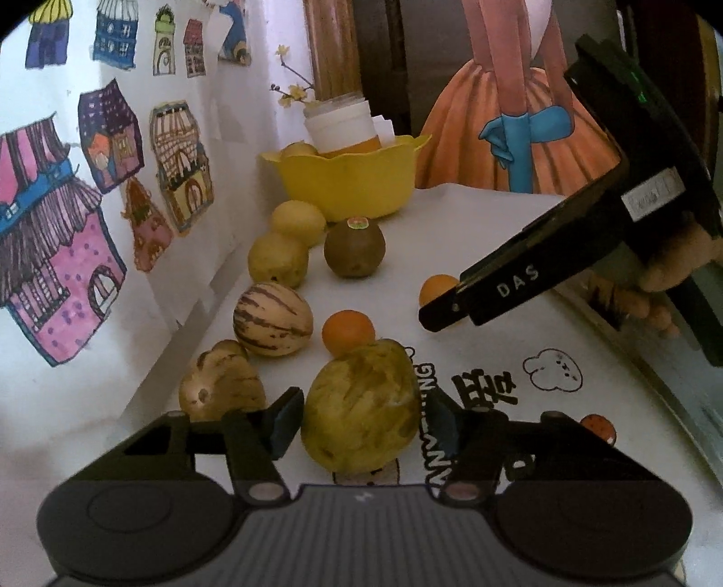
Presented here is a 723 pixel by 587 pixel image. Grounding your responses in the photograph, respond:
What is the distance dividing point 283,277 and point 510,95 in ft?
2.291

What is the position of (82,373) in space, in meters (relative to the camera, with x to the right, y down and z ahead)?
(-0.134, 0.028, 0.115)

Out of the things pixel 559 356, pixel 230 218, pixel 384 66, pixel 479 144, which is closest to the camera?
pixel 559 356

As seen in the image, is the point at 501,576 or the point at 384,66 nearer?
the point at 501,576

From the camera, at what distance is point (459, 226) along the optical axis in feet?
1.272

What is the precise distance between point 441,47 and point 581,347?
69.1cm

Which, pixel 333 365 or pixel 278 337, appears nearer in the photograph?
pixel 333 365

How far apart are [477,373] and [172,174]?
252mm

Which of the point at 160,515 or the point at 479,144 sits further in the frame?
the point at 479,144

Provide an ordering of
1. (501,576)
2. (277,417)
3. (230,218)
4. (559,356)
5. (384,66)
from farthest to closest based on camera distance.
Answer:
(384,66) → (230,218) → (559,356) → (277,417) → (501,576)

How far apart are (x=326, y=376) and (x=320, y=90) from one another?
19.09 inches

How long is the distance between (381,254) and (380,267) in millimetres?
23

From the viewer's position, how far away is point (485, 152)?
686 millimetres

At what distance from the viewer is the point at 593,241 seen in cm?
11.0

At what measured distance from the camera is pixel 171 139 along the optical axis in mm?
194

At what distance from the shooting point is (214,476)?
0.145m

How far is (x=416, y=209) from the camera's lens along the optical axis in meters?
0.442

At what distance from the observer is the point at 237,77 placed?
0.301m

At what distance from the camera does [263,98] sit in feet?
1.253

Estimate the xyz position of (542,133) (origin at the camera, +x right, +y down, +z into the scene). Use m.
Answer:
(0.427, -0.433, 0.641)

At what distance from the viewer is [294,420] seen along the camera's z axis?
0.401 feet

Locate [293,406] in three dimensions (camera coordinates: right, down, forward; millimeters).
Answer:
(-27, 36, 124)

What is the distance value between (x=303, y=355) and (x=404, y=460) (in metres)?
0.103
